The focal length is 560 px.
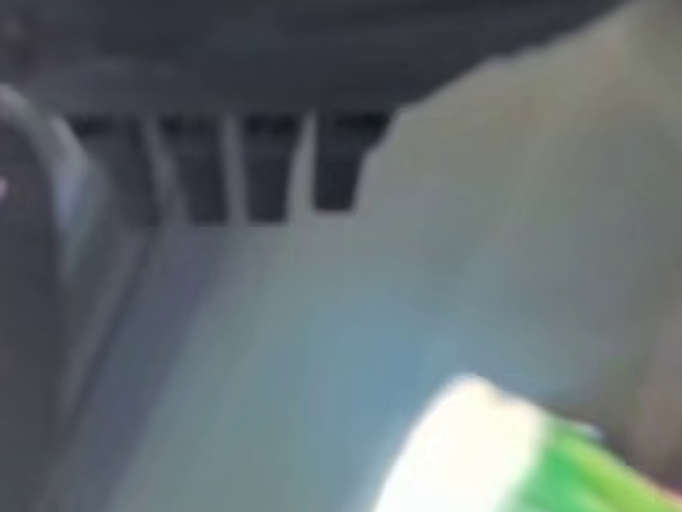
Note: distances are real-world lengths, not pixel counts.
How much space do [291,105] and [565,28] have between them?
1.26 inches

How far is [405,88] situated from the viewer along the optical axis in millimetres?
70

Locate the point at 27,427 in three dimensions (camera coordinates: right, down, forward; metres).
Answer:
(-0.053, 0.029, 0.091)

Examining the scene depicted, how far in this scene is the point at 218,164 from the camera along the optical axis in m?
0.111

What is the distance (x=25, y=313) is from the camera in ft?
0.279

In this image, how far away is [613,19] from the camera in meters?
0.357

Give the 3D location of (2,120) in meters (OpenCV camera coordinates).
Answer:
(-0.052, -0.021, 0.079)

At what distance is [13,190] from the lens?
0.265ft

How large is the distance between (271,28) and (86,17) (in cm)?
1.8

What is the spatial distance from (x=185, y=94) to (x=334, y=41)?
0.067 ft

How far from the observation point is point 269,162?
112mm

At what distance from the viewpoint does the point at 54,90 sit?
0.062 m

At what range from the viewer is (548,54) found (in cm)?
37.1

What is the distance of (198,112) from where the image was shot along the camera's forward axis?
0.072 meters

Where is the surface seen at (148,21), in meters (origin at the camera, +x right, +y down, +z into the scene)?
(-0.019, -0.023, 0.052)

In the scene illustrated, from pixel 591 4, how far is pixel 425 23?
0.017m
